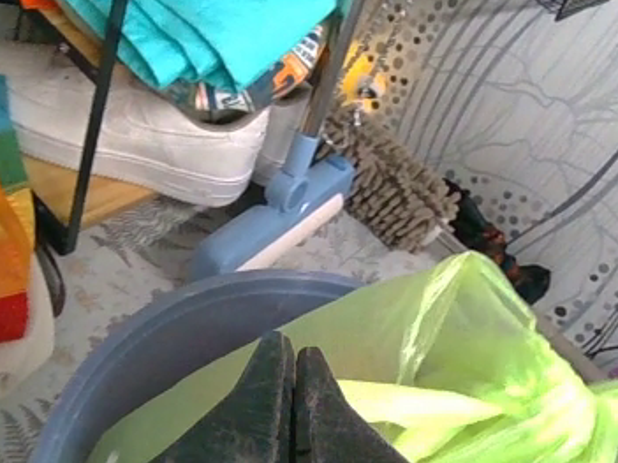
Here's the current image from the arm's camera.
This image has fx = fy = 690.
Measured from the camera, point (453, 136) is 35.2 inches away.
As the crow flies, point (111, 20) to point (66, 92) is 7.4 inches.
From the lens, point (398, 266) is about 30.7 inches away.
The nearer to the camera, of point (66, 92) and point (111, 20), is point (111, 20).
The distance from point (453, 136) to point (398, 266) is 8.4 inches.
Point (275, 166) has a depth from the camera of 27.3 inches.
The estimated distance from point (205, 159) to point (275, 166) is 3.6 inches.
